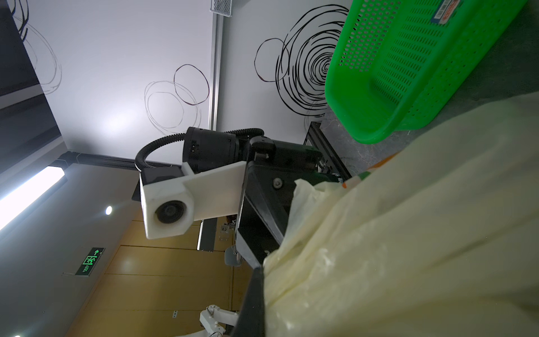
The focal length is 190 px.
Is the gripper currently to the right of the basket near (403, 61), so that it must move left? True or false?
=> False
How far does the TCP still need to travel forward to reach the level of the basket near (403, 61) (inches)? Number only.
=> 13
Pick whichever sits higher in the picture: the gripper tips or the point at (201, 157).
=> The point at (201, 157)
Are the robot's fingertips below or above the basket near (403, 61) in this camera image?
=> Below
